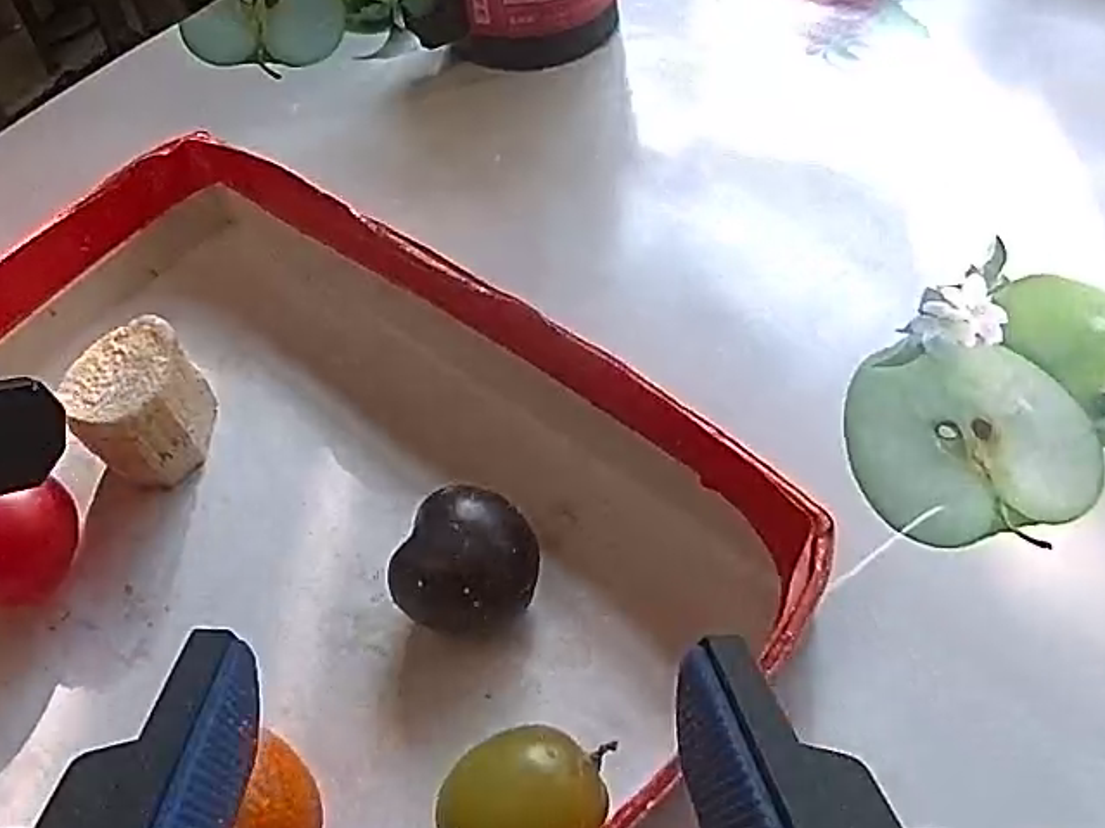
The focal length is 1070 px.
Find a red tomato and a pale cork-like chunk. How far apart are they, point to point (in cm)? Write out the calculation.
Red tomato: at (4, 547), depth ≈ 20.9 cm
Pale cork-like chunk: at (139, 398), depth ≈ 21.9 cm
Difference in the image plane ≈ 4.2 cm
Depth difference = 21.9 - 20.9 = 1.0 cm
Distance = sqrt(difference in the image plane^2 + depth difference^2) = sqrt(4.2^2 + 1.0^2) = 4.3 cm
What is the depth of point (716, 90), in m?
0.305
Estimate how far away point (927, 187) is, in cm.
26.2
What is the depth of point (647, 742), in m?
0.183
